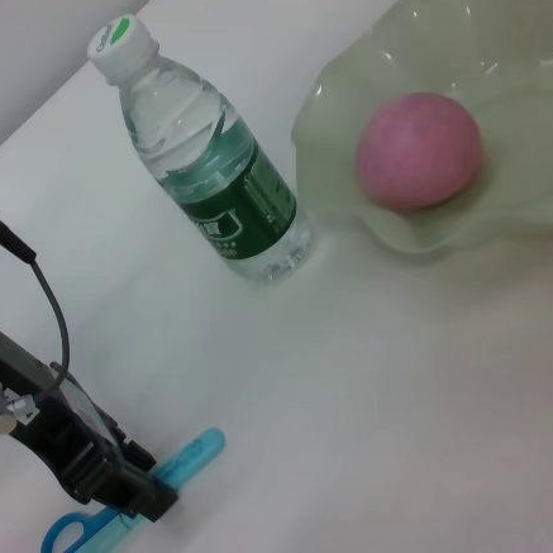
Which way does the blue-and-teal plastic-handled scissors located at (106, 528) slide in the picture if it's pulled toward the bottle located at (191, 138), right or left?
right

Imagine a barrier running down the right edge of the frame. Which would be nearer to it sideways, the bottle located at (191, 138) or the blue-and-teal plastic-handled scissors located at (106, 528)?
the bottle

